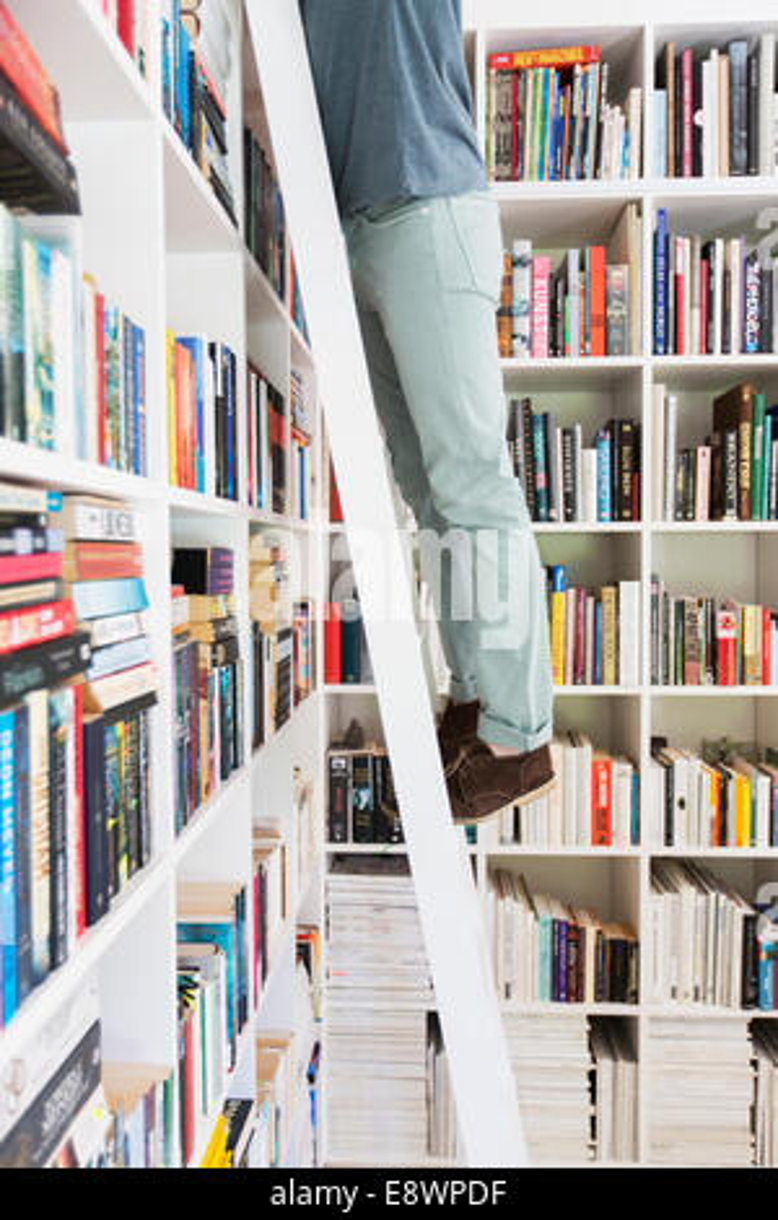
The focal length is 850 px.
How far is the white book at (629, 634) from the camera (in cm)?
198.8
